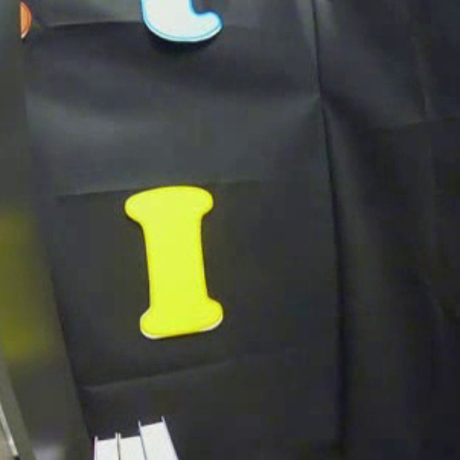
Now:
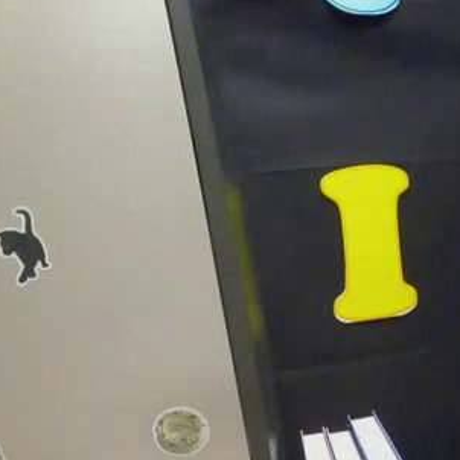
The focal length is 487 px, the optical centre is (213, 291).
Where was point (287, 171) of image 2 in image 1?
[92, 194]
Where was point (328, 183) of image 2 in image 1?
[132, 205]
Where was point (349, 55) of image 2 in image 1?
[166, 81]
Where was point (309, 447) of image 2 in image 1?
[100, 451]
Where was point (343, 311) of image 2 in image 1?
[149, 327]
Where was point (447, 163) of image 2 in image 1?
[253, 184]
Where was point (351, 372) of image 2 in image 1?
[160, 385]
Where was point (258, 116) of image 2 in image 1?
[70, 142]
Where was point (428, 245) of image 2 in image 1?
[233, 263]
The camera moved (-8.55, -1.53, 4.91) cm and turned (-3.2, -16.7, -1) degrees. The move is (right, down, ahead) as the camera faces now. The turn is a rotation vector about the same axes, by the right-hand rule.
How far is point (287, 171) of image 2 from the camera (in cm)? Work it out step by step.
In image 1: (92, 194)
Lens distortion: too large to triangulate
Depth ≈ 73.5 cm
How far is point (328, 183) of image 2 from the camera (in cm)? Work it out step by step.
In image 1: (132, 205)
Lens distortion: too large to triangulate
Depth ≈ 73.8 cm
